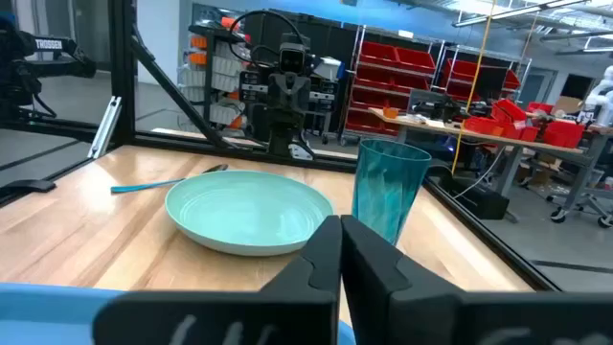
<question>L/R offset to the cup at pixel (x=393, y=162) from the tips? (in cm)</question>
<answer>Right: 8.3 cm.</answer>
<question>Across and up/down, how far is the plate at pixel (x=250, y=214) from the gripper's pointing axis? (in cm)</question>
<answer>Left: 10.2 cm and down: 17.5 cm.</answer>
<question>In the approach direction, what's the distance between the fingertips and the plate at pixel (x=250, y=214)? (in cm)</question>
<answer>About 33.6 cm.</answer>
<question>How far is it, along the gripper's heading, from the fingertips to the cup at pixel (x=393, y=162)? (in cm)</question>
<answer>About 23.0 cm.</answer>
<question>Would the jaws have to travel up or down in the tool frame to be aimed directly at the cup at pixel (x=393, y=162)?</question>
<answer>Down.</answer>
